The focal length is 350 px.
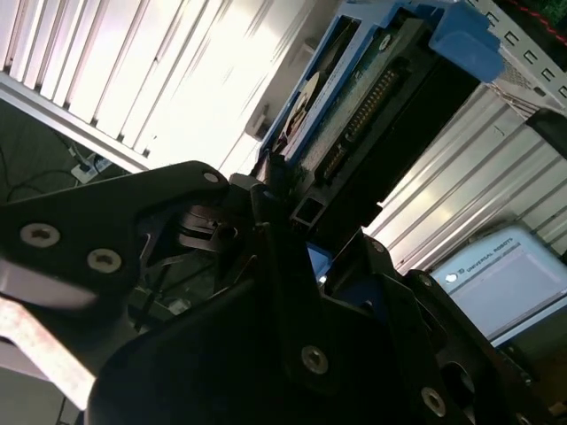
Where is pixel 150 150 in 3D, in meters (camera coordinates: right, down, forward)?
(-0.193, -0.089, 0.513)

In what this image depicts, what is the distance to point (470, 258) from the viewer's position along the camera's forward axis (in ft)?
1.760

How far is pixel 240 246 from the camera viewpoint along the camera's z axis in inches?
4.38

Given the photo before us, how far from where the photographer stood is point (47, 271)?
0.061 m

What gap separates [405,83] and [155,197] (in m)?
0.075

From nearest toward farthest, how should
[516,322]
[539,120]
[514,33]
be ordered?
[514,33] → [539,120] → [516,322]

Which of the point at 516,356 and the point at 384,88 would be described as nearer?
the point at 384,88

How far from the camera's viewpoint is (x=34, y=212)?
70mm

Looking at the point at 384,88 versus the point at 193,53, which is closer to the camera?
the point at 384,88

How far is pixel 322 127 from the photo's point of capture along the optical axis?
0.435 ft

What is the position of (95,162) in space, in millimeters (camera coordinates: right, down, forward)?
(-761, -198, 1425)

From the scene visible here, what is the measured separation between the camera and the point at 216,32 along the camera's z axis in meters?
0.425

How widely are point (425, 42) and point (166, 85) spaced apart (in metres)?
0.432

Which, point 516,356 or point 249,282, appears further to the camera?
point 516,356

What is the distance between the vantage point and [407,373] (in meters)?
0.072

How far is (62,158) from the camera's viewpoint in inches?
56.88

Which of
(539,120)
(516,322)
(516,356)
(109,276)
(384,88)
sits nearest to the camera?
(109,276)

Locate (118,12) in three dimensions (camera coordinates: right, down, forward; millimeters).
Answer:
(-197, -239, 419)

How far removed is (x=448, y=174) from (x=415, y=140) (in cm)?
45.4

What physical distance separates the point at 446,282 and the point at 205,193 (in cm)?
55.0

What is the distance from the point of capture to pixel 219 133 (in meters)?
0.492

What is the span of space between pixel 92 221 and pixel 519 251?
0.611 m
